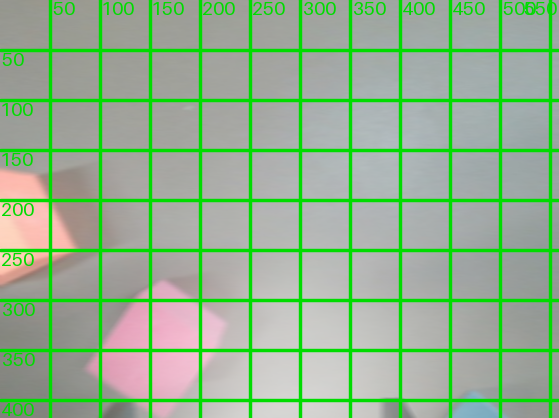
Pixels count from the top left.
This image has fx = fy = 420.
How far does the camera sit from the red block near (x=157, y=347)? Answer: 26.1 centimeters
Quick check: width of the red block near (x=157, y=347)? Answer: 6.0 centimeters
